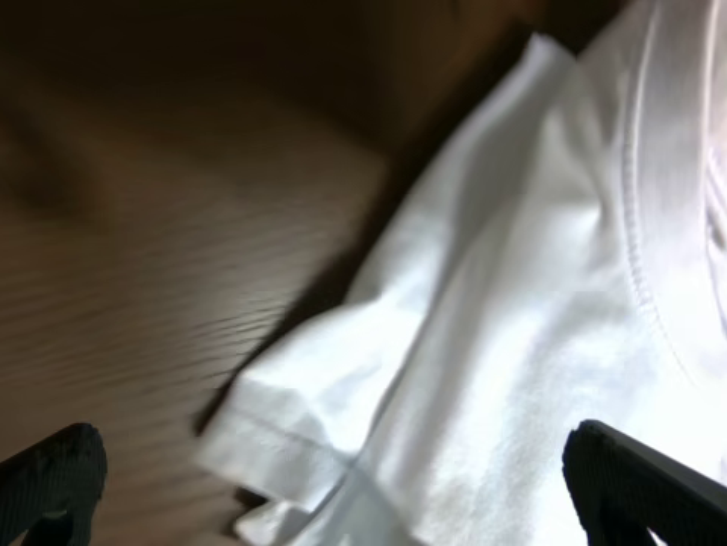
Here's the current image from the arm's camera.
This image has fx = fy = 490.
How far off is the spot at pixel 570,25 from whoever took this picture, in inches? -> 6.0 inches
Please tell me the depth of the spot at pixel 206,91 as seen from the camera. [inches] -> 5.2 inches
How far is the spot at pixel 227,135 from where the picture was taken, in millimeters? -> 137 millimeters
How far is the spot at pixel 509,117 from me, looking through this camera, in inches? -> 6.2 inches
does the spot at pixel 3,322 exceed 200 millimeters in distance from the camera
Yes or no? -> no
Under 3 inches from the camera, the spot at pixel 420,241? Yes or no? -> no
